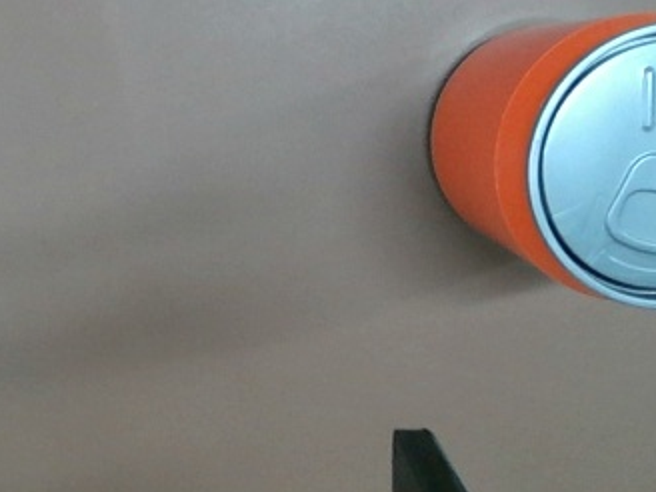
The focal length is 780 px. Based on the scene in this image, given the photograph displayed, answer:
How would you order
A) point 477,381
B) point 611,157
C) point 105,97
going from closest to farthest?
point 611,157, point 105,97, point 477,381

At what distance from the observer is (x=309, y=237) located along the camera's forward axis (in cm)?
66.8

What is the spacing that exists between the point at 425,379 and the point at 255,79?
0.299 meters

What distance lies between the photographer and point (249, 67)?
0.630 m

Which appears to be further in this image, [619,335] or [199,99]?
[619,335]

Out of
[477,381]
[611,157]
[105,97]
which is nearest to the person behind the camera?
[611,157]

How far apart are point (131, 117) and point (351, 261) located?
224 mm

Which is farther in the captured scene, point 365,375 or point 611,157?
point 365,375

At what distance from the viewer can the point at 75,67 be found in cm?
61.5

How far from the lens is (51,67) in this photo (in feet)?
2.011

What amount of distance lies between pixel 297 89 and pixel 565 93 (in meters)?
0.247

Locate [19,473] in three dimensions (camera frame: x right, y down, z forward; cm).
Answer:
(-28.0, 20.7, 69.4)

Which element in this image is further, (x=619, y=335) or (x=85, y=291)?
(x=619, y=335)

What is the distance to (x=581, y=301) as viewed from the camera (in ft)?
2.310

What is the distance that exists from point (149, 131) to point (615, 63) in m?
0.360

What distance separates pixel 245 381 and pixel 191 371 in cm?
4.8

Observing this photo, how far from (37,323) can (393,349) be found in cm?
31.2

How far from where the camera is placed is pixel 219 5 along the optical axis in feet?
2.018

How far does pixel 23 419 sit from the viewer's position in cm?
68.2

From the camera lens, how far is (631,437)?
73.7cm

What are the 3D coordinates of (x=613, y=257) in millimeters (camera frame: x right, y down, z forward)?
(163, 5, 479)

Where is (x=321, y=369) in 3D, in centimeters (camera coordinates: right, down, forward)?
(-0.8, 10.6, 69.7)

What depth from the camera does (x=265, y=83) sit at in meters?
0.634
